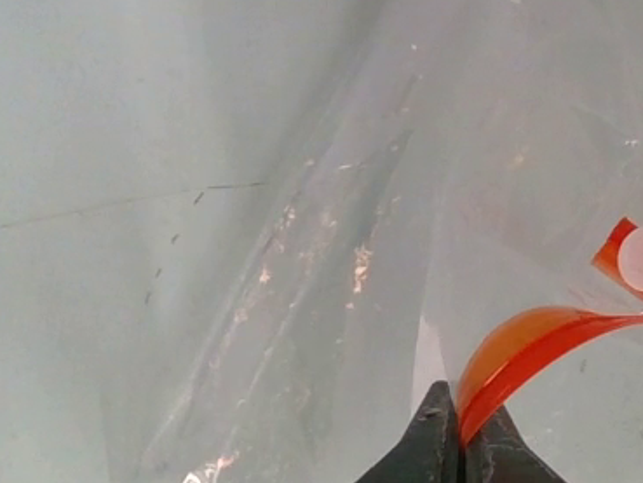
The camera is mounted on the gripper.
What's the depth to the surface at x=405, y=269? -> about 12.5 in
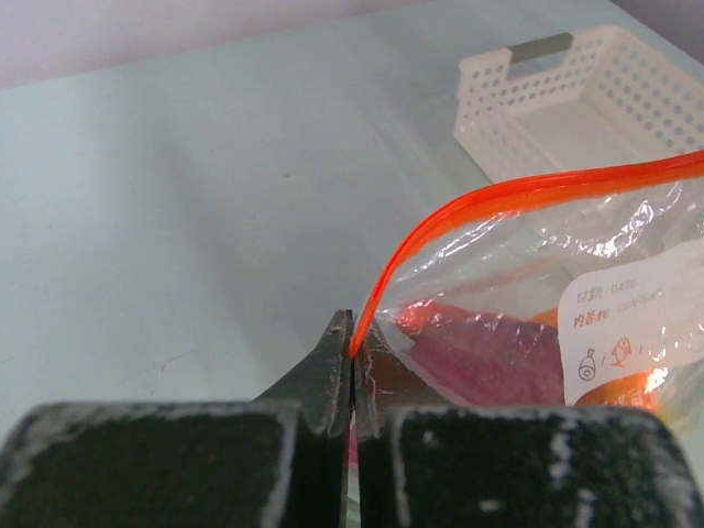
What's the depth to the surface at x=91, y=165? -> about 18.3 in
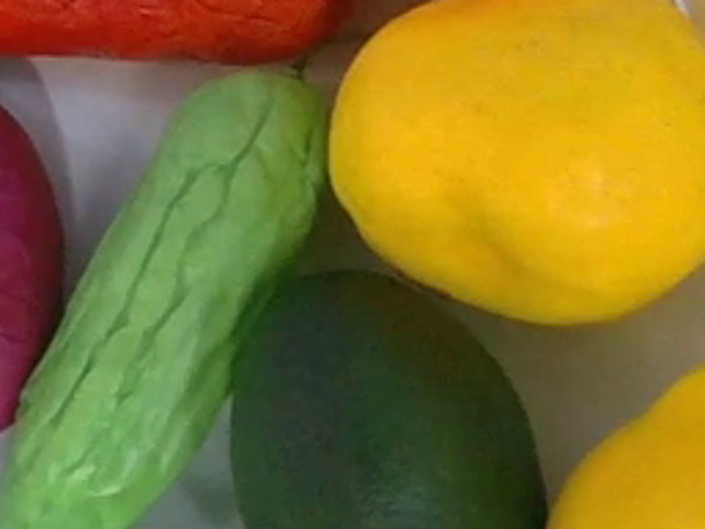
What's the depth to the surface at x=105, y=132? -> about 12.1 in
